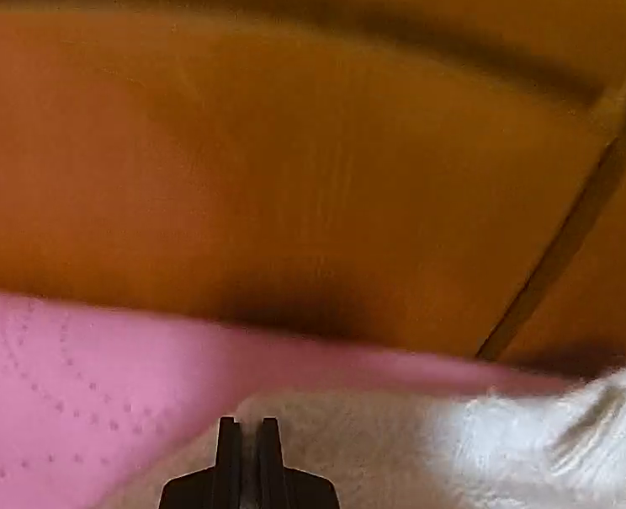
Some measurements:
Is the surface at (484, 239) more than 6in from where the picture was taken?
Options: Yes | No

Yes

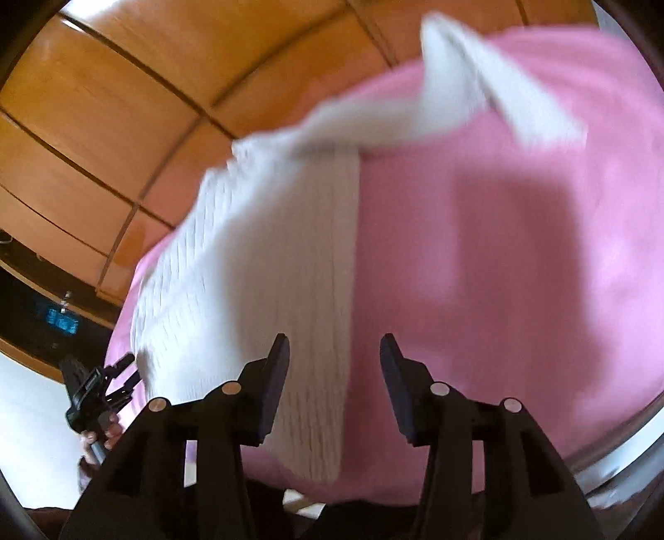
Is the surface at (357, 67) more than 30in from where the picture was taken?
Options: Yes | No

No

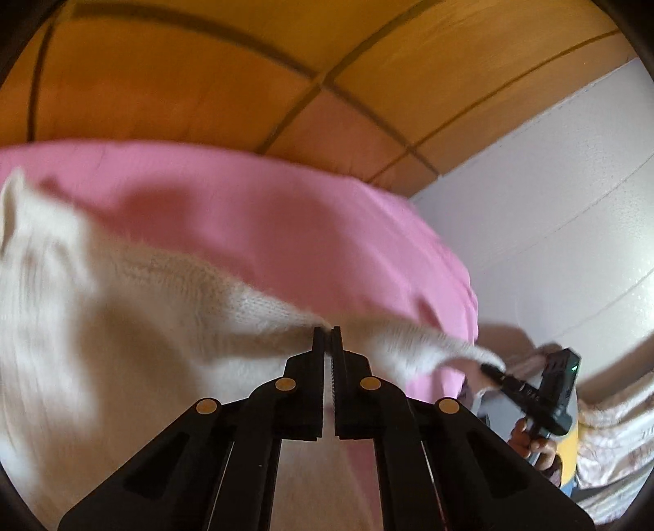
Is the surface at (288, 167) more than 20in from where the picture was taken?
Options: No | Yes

No

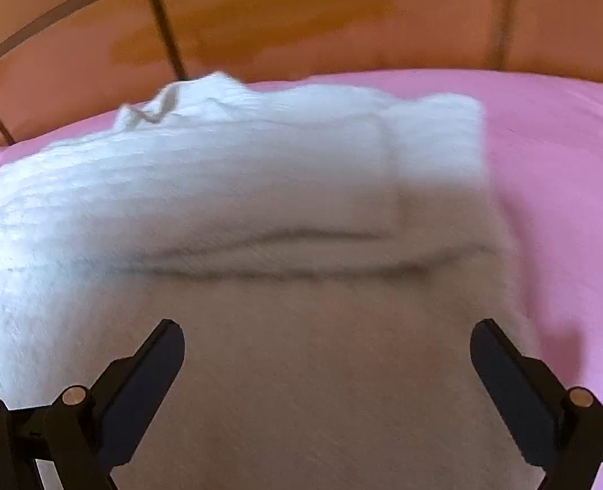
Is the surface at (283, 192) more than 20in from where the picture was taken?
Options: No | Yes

No

